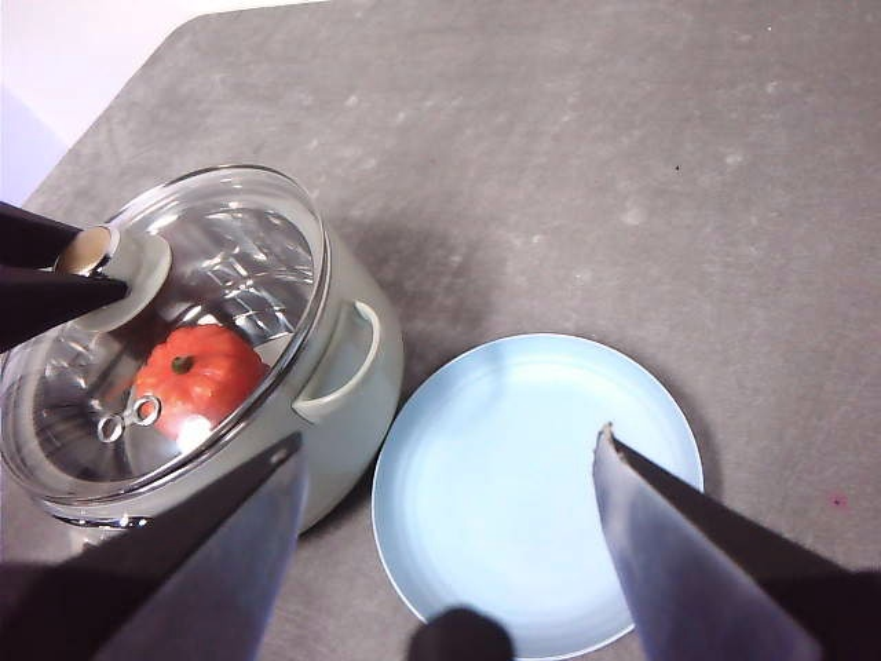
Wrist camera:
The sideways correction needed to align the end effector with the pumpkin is 16 centimetres to the left.
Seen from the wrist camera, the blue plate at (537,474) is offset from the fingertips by 6 centimetres to the right.
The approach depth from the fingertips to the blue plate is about 22 centimetres.
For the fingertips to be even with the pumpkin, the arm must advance 24 centimetres.
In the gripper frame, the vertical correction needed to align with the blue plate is 16 centimetres down.
